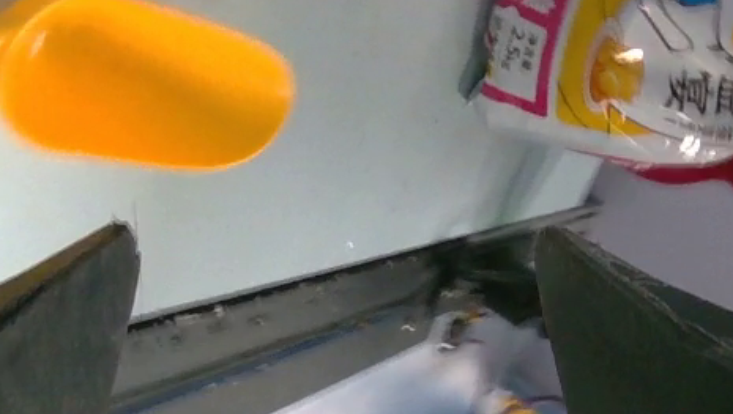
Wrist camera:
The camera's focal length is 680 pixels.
(1) Tell me the distance from the viewpoint to the spot at pixel 484,158. Answer in cm. A rough figure will do.
Solution: 60
(2) Tell me the distance from the viewpoint to the spot at pixel 295,118. Answer in cm. A rough figure will do.
Solution: 38
(3) Tell me the distance from the viewpoint to the spot at pixel 573,329. Answer in cm. A rough figure will do.
Solution: 13
(4) Tell me the distance from the viewpoint to the spot at pixel 703,268. Answer in cm. A rough figure will do.
Solution: 89
(5) Tell me the distance from the viewpoint to the spot at pixel 37,408. Answer in cm. A rough figure will do.
Solution: 10
